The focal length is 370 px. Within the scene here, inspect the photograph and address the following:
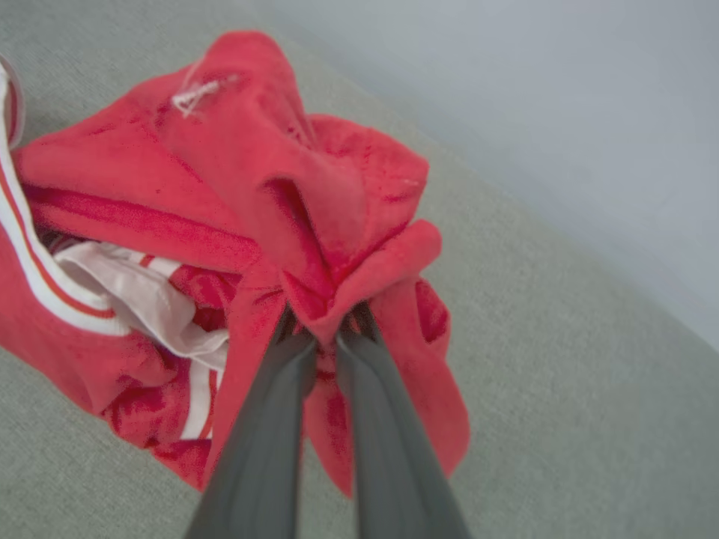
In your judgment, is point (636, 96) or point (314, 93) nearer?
point (314, 93)

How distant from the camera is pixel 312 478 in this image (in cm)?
18.3

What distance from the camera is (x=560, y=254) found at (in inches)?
11.41

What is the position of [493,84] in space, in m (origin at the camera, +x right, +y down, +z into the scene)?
(0.135, -0.189, 0.380)

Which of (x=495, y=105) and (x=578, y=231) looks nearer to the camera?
(x=495, y=105)

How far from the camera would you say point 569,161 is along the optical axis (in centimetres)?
40.2

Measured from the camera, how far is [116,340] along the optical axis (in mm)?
129

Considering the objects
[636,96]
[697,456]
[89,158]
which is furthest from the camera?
[636,96]

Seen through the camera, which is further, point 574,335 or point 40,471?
point 574,335

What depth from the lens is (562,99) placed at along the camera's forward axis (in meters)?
0.358

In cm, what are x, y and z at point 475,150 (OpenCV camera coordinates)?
(13.9, -14.5, 45.4)

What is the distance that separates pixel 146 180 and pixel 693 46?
0.382 meters

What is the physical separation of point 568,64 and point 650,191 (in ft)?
0.505

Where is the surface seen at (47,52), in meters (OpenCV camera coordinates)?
(-0.213, -0.150, 0.218)

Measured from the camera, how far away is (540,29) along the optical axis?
322 mm

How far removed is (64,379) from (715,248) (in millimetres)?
542

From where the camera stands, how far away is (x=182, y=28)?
0.261 m

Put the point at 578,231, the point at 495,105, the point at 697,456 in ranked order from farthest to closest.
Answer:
the point at 578,231 → the point at 495,105 → the point at 697,456

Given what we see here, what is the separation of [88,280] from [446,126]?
16.60 inches

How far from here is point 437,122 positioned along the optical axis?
0.453m

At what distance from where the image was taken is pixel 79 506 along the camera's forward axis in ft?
0.502

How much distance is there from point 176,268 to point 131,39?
0.216 m

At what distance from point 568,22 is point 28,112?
1.335 ft
